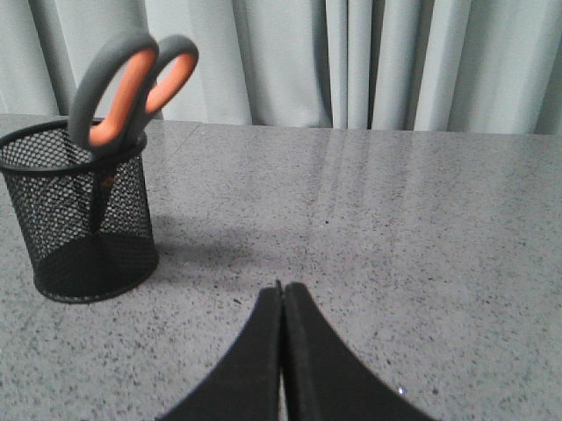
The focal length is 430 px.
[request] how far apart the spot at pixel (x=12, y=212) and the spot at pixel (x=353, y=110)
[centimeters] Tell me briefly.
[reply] Going straight from the spot at pixel (x=12, y=212) to the spot at pixel (x=353, y=110) covers 41.8 cm.
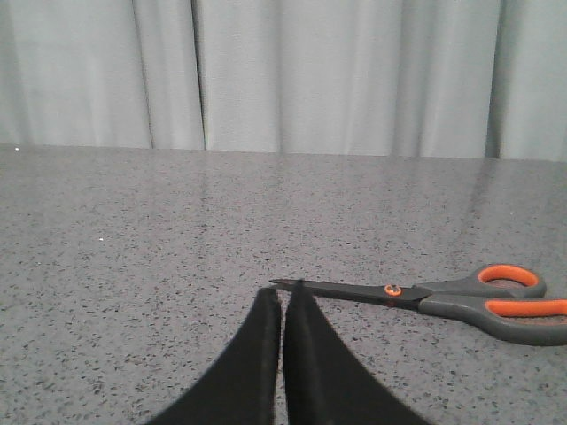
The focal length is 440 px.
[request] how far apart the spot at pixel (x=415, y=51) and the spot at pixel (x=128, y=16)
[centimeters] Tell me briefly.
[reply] Going straight from the spot at pixel (x=415, y=51) to the spot at pixel (x=128, y=16) covers 36.9 cm.
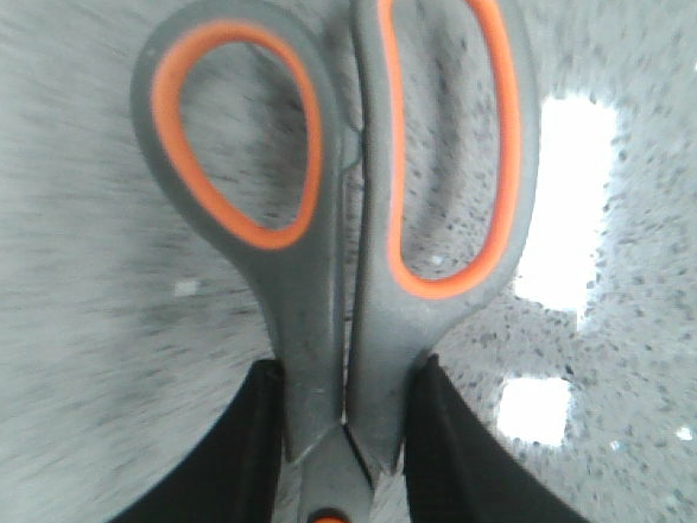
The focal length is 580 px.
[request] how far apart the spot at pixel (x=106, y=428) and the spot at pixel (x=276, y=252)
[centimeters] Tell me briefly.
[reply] Going straight from the spot at pixel (x=106, y=428) to the spot at pixel (x=276, y=252) covers 10.4 cm.
